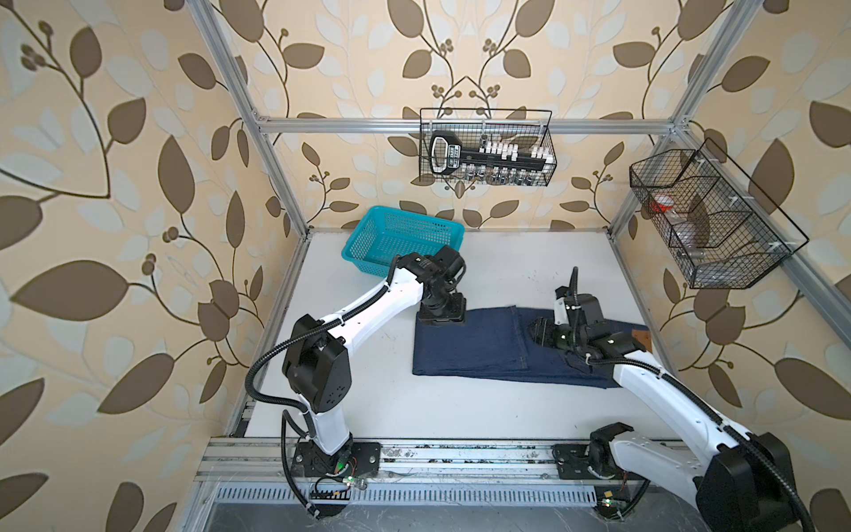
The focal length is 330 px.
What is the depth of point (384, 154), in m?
1.018
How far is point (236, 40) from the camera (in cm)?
79.1
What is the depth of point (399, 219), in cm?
115.5
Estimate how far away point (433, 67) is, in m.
0.831
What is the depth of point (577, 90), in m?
0.875
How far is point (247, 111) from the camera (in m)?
0.888
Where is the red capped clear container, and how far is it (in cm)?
(663, 203), 82.5 cm
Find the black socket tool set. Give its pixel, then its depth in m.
(486, 161), 0.860 m
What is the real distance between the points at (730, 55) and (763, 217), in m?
0.413
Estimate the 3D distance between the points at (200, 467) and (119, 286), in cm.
46.8
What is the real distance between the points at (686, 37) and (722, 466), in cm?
91.1
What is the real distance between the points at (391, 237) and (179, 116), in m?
0.677
